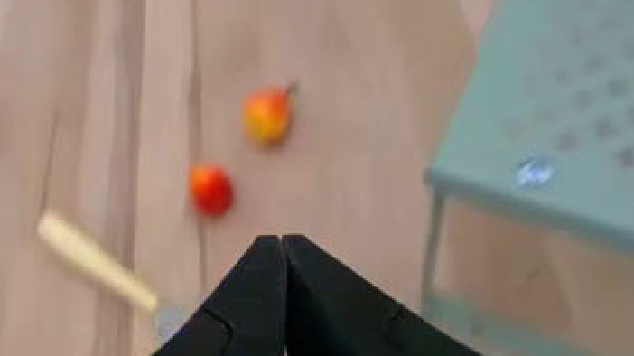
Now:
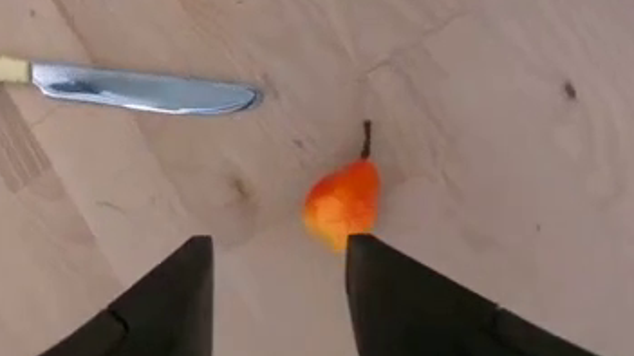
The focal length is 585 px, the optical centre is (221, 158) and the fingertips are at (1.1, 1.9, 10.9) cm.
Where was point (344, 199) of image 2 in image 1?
out of view
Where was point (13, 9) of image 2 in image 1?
[171, 261]
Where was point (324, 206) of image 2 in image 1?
out of view
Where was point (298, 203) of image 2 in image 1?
out of view
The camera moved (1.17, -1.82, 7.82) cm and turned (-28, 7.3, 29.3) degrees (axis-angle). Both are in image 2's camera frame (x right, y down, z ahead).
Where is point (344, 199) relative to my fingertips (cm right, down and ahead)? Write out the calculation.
Match in image 1: out of view, so can't triangulate
Depth ≈ 21.3 cm
Right of the camera = (x - centre x) · depth / focal length = (344 - 221) · 21.3 / 585 = 4.5 cm
Down from the camera = (y - centre y) · depth / focal length = (199 - 158) · 21.3 / 585 = 1.5 cm
From the fingertips = (right, down, depth) - fingertips = (4.5, 1.5, 21.3) - (1.1, 1.9, 10.9) = (3.4, -0.4, 10.4) cm
Between the fingers? no
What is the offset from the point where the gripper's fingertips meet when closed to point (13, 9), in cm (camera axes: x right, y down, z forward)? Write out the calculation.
Match in image 1: (171, 261)
Lens distortion: small
Corrected for the turn = (171, 261) rotated by (28, -7.3, -29.3) degrees = (79, 12)
Shift in x = 79 - 13 = 66 px
Pixels from centre = 79 - 221 = -142 px
Depth = (focal length · move right - pixels from centre · move ahead) / shift = (585 · 1.17 - (-142) · 7.82) / 66 = (684.45 - (-1110.44)) / 66 = 1794.89 / 66 = 27.2 cm
Right of the camera = (x - centre x) · depth / focal length = (13 - 221) · 27.2 / 585 = -9.7 cm
Down from the camera = (y - centre y) · depth / focal length = (9 - 158) · 27.2 / 585 = -6.9 cm
From the fingertips = (right, down, depth) - fingertips = (-9.7, -6.9, 27.2) - (1.1, 1.9, 10.9) = (-10.8, -8.8, 16.3) cm
Between the fingers? no
